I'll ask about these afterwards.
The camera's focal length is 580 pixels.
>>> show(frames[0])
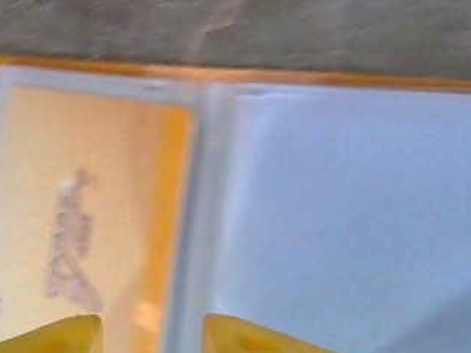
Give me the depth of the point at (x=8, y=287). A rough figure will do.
150 mm, roughly.
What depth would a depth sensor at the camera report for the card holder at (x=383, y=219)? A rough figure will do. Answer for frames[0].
I'd say 114 mm.
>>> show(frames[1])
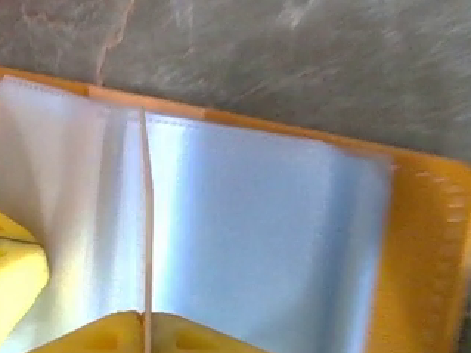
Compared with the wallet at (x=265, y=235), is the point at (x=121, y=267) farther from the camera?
yes
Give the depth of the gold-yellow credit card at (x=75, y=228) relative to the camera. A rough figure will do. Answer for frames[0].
142 mm or so.
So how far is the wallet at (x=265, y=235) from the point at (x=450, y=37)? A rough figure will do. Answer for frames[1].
The distance is about 50 mm.
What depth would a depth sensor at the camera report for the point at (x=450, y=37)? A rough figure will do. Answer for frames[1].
About 105 mm.
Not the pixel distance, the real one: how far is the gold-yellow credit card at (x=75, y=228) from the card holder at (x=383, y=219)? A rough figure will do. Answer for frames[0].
Roughly 72 mm in a straight line.
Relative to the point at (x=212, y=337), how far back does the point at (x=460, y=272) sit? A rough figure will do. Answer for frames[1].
The point at (x=460, y=272) is 22 mm farther back.
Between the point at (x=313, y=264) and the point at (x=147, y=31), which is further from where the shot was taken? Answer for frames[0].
It's the point at (x=147, y=31).
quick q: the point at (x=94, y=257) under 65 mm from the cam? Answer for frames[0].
no
